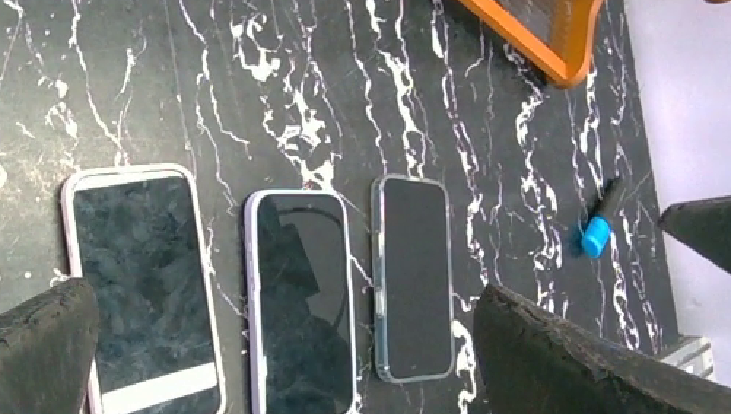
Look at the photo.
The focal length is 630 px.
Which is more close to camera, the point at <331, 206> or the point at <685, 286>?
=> point at <331, 206>
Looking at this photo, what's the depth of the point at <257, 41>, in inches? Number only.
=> 16.4
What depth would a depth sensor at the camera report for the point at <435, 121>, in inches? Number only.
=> 20.7
